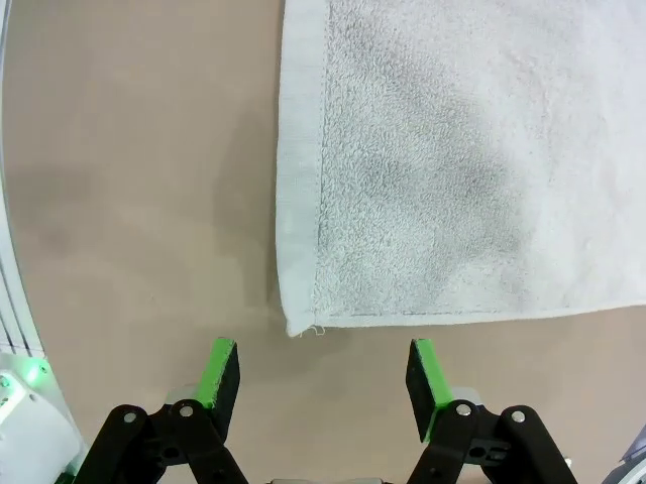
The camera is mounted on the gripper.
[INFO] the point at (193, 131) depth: 5 inches
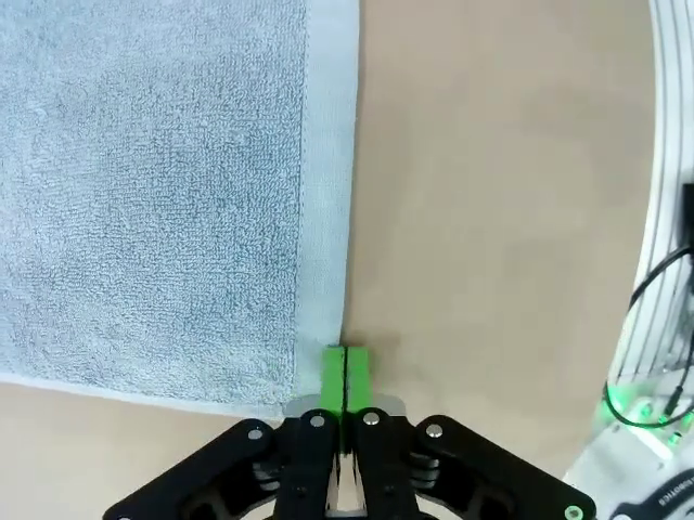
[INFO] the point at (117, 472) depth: 7 inches
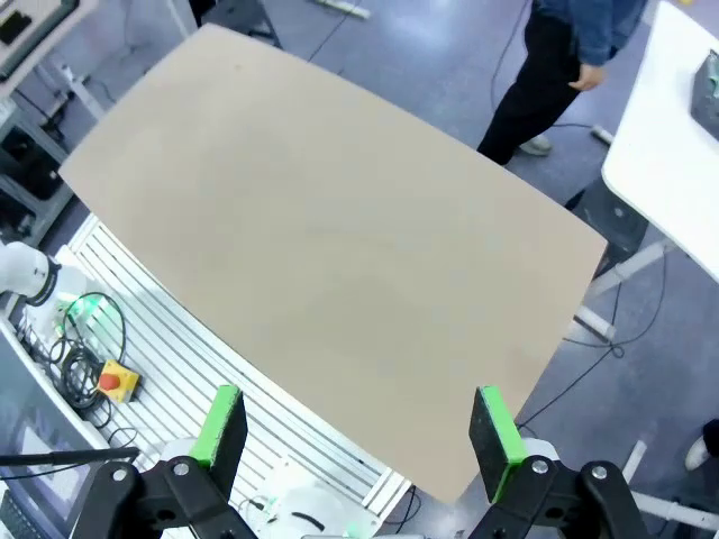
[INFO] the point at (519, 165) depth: 71 inches
